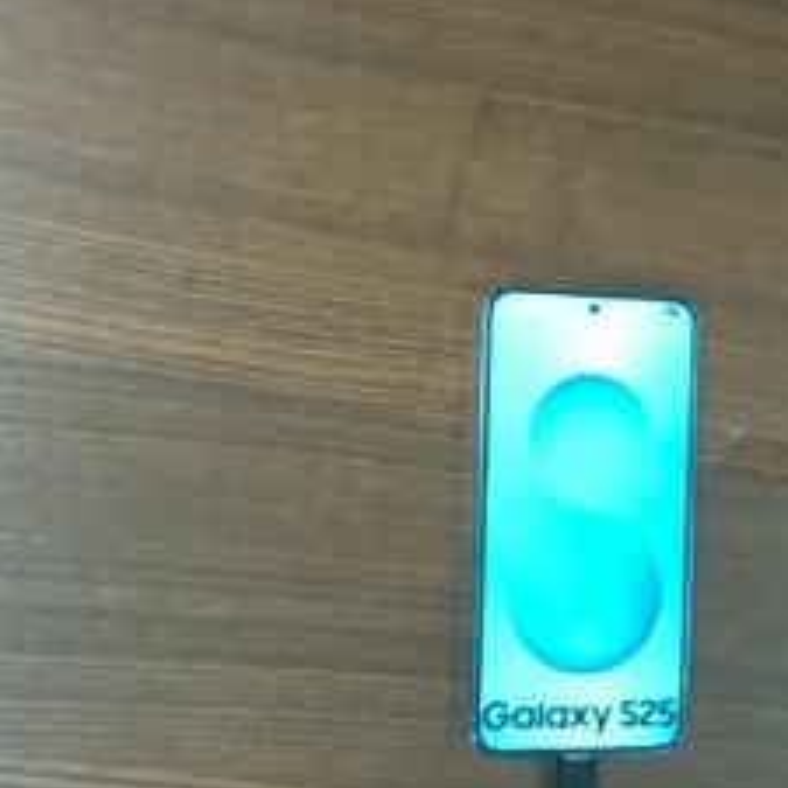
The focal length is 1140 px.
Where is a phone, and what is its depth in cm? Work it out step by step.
Pixel: (586, 355)
Endpoints: (580, 750), (592, 295)
Apparent size = √((592 - 580)² + (750 - 295)²) = 455 px
Physical size ≈ 14.3 cm
Distance = focal length · physical size / apparent size = 1140 · 14.3 / 455 = 35.8 cm
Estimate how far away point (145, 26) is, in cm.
33.1
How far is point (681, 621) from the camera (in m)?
0.366
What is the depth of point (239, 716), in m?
0.342
